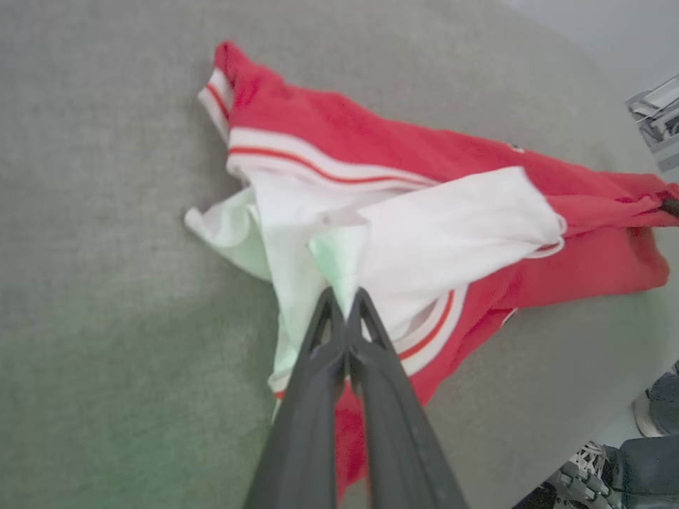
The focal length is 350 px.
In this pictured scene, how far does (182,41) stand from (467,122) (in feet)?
0.65

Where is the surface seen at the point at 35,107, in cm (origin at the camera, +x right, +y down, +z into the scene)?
(-13.2, -6.4, 14.6)

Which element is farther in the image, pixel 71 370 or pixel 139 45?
pixel 139 45

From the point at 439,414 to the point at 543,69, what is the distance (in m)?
0.37

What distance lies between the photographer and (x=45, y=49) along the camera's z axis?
6.15 inches

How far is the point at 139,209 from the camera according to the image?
0.492 feet

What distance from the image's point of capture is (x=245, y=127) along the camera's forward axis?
0.16 meters

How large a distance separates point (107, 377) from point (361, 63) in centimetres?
23.0

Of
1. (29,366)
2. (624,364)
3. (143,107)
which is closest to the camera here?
(29,366)

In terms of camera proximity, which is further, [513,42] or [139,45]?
[513,42]

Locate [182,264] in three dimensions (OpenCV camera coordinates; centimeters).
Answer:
(-6.7, 0.4, 15.1)

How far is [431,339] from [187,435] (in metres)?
0.11

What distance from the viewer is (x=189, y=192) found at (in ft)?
0.53

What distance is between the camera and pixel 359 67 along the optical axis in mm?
233

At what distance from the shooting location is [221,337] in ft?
0.49

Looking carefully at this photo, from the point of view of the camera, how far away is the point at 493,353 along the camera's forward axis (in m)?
0.22

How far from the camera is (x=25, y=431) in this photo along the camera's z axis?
117 mm
